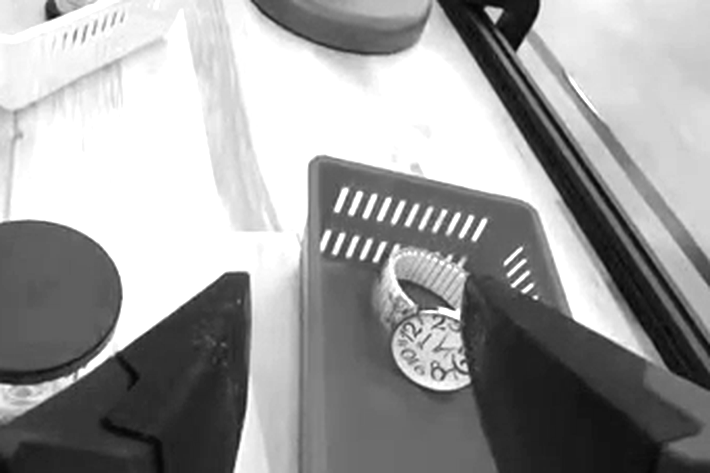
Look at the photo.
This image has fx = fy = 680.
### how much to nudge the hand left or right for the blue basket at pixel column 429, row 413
right 5 cm

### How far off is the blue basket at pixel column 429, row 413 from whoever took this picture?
29 cm

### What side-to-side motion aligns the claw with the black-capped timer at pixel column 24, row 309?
left 8 cm

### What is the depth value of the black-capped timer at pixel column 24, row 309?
17 cm

